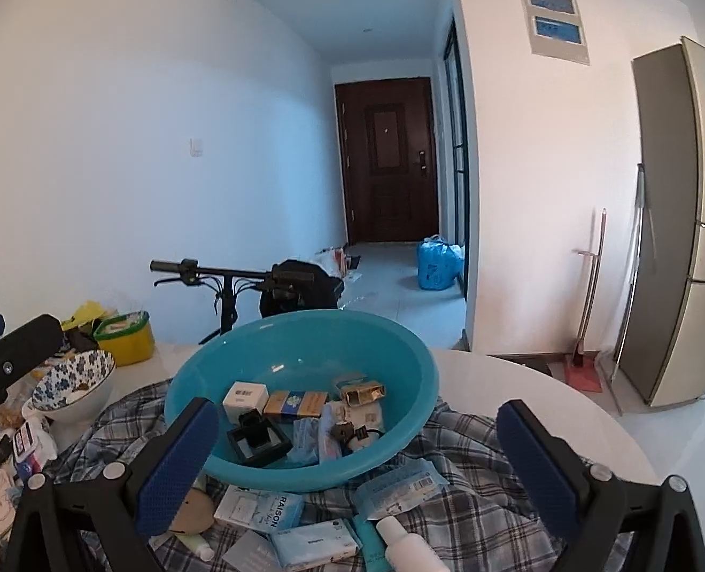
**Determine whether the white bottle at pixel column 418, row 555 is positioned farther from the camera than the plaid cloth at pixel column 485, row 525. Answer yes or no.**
no

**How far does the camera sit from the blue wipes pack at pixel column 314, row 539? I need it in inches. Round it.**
9 in from the camera.

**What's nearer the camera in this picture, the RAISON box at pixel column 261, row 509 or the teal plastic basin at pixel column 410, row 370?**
The nearer one is the RAISON box.

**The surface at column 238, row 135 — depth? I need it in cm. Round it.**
Roughly 169 cm.

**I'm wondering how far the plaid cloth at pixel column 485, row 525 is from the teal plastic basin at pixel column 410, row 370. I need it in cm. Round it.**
Straight line: 22 cm.

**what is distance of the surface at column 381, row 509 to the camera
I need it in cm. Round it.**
It's 26 cm away.

